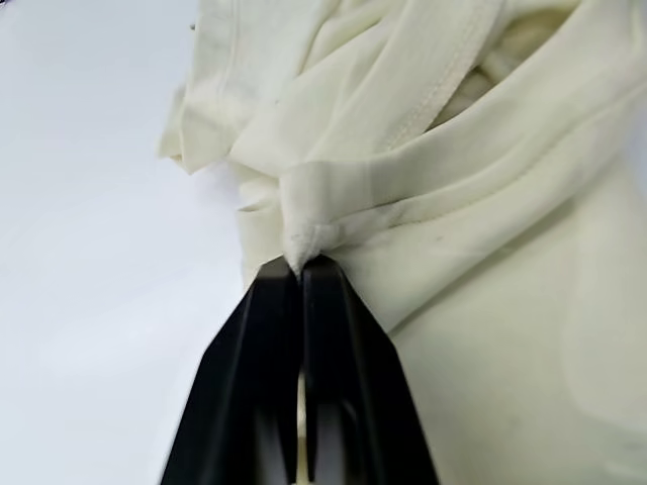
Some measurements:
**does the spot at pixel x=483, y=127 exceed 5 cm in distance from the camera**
yes

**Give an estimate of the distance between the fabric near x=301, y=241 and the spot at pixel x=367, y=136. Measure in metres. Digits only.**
0.044

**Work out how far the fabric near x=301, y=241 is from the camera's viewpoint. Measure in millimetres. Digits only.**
82

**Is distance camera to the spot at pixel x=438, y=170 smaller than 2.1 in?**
no

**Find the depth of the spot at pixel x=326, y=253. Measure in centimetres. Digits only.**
9.0

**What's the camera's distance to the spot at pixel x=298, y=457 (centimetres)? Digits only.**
6.2

